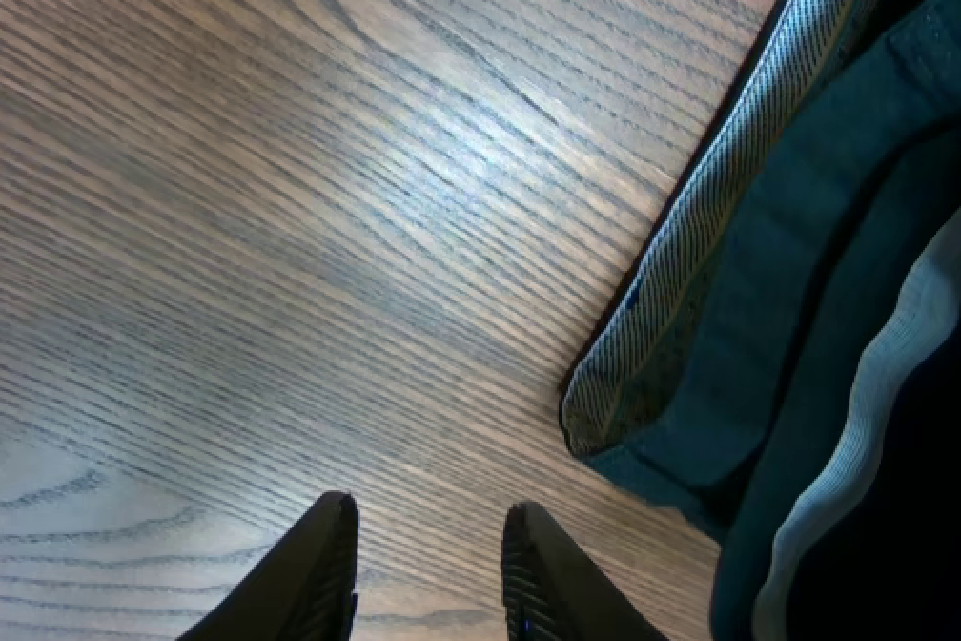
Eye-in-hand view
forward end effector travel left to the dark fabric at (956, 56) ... 14.1 centimetres
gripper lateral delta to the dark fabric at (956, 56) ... Right 16.7 centimetres
